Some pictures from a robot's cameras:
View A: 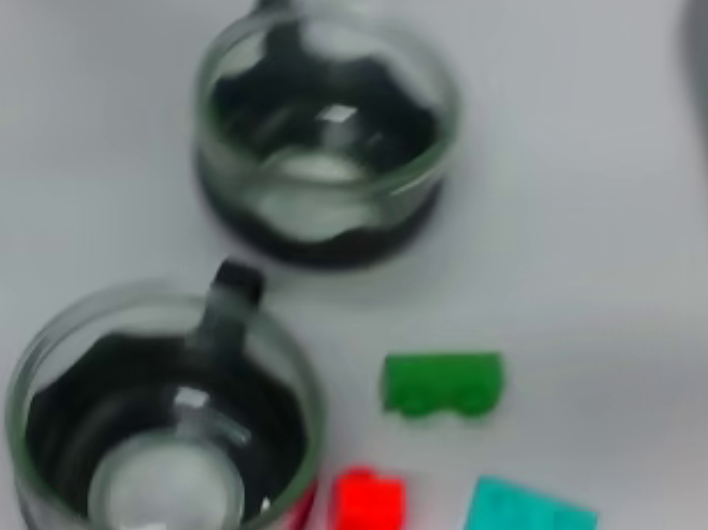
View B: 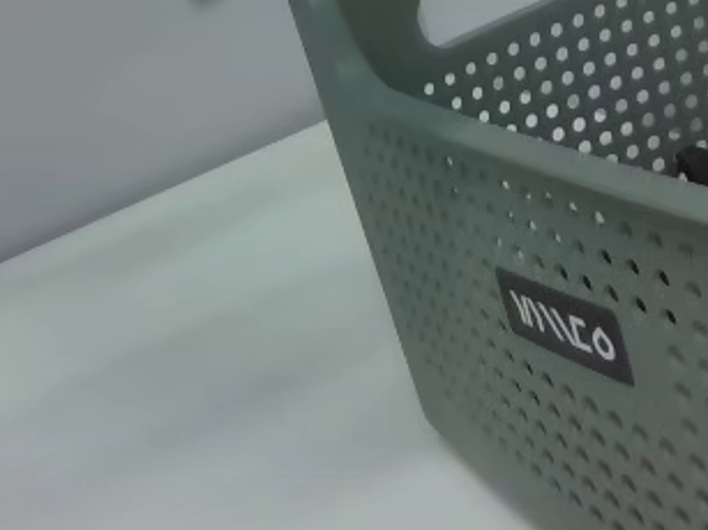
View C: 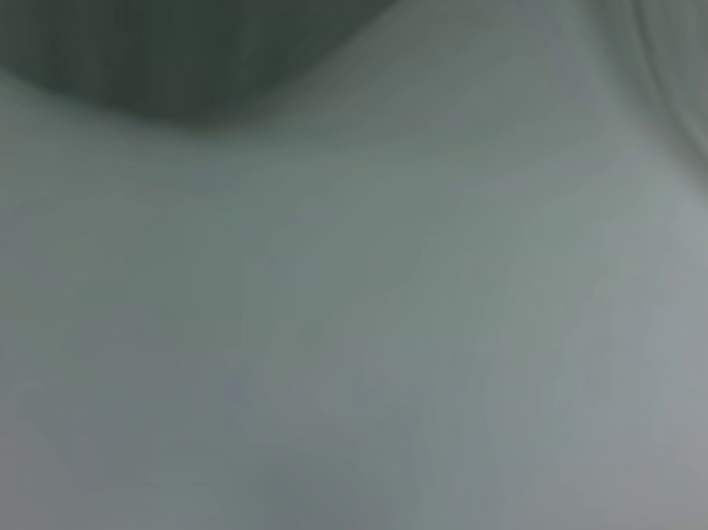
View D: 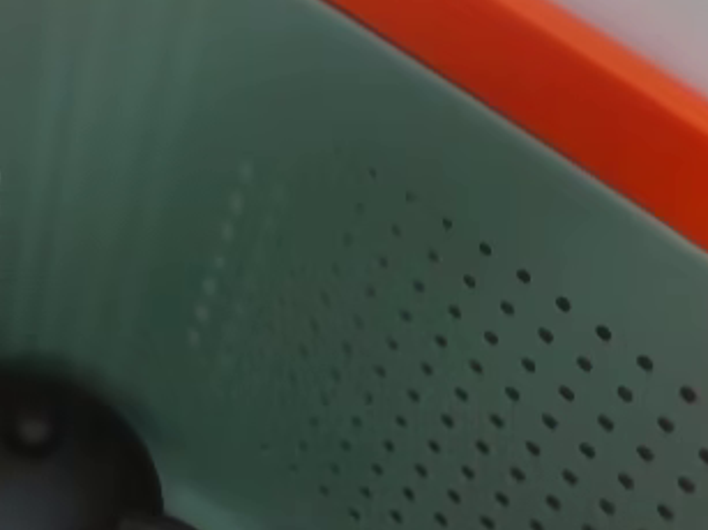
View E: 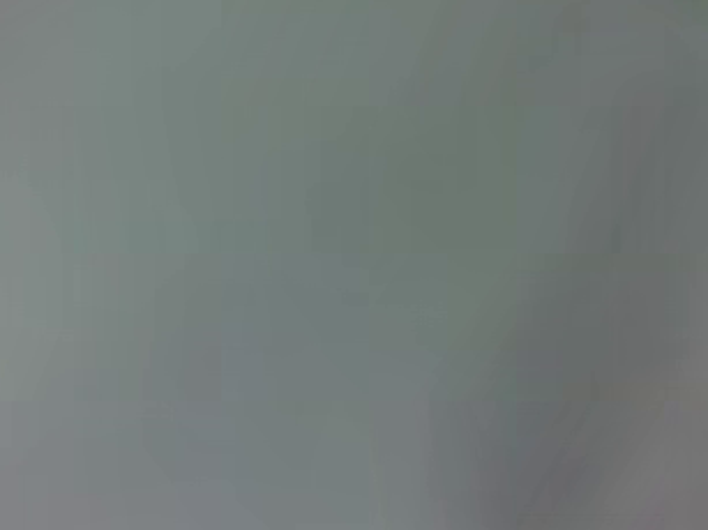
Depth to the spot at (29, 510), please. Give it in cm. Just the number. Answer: 22.8
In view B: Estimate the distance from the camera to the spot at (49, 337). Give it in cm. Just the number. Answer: 73.0
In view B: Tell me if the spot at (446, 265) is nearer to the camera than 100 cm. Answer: Yep.
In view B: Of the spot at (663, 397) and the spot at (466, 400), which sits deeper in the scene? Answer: spot at (466, 400)
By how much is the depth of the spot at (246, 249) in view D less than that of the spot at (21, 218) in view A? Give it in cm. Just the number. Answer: 6.1
